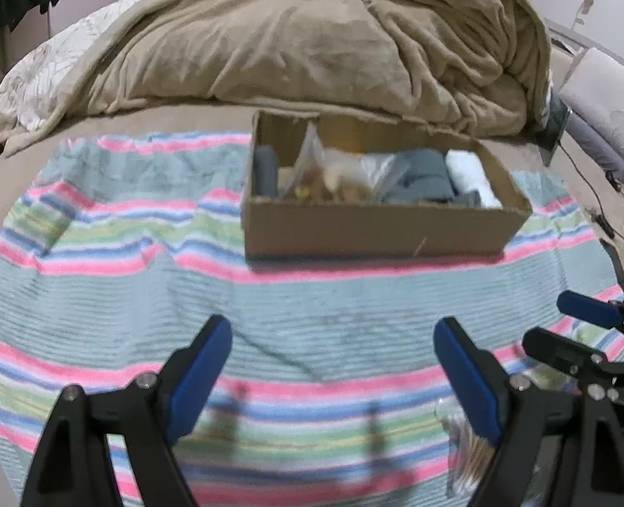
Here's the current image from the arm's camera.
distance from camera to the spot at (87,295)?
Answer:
approx. 195 mm
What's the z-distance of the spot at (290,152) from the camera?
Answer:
approx. 285 mm
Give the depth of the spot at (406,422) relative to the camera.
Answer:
approx. 191 mm
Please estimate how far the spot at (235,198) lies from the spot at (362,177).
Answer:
approx. 124 mm
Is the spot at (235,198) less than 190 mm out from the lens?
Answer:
no
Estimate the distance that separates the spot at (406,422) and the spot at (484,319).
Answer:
approx. 114 mm
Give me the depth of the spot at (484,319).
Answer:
approx. 227 mm
